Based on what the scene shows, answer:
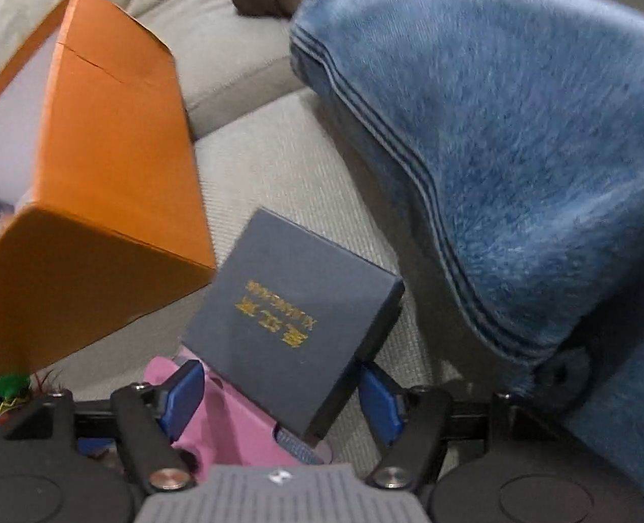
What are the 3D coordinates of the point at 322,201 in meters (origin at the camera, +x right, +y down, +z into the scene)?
(0.001, -0.035, 0.216)

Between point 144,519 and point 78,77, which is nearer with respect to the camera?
point 144,519

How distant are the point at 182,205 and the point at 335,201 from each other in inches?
3.44

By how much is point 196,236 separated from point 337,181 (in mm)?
87

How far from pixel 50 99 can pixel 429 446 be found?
0.595 ft

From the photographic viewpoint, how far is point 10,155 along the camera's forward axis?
26.9cm

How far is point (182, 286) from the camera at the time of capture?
8.10 inches

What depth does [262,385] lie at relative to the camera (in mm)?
125

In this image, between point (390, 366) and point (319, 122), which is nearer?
point (390, 366)

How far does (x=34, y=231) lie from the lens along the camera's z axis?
0.11m

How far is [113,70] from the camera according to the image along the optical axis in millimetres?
176

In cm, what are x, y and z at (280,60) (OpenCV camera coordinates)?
(-2.8, -15.1, 25.4)

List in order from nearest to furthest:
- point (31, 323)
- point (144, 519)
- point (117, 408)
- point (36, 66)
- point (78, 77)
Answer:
1. point (144, 519)
2. point (117, 408)
3. point (78, 77)
4. point (31, 323)
5. point (36, 66)

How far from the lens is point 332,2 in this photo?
15.5cm

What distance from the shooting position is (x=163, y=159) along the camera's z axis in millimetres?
199

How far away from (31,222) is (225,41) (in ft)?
0.80

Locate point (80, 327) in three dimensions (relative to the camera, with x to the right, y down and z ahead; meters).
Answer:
(-0.154, 0.041, 0.203)

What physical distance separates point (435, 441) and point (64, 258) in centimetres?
15.4

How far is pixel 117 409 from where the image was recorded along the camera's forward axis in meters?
0.07

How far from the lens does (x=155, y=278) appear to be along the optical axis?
0.18 metres

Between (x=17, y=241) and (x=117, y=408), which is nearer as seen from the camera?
(x=117, y=408)

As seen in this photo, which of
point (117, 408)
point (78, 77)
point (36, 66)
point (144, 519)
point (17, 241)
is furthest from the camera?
point (36, 66)

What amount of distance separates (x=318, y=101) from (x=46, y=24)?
0.734ft
